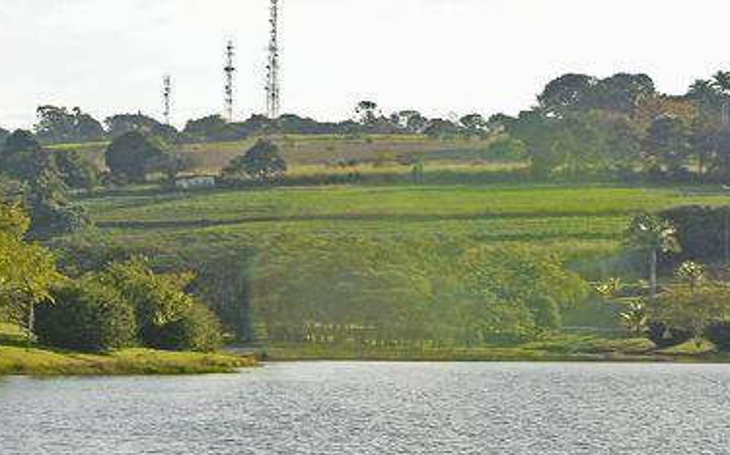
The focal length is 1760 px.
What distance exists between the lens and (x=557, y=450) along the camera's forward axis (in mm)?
70516

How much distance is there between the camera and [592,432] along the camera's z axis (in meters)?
80.7

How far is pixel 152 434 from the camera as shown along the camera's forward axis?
224ft

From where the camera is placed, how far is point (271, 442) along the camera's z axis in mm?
68085

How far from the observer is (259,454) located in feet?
205

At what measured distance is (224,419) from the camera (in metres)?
79.5

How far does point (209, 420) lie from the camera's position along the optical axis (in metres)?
77.7

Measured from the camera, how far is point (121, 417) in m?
76.6
